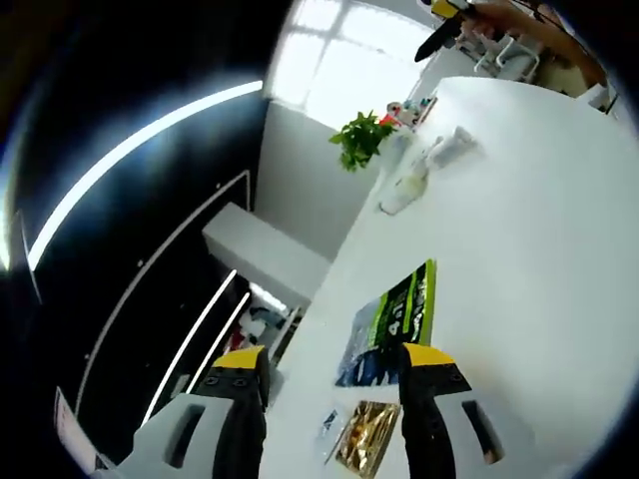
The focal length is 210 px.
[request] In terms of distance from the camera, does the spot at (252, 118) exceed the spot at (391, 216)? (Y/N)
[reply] Y.
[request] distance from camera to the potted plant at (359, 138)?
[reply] 36.3 in.
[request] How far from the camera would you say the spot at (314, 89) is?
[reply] 78.6 in.
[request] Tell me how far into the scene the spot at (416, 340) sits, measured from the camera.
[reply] 5.5 in.
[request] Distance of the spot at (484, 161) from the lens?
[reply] 6.7 in.
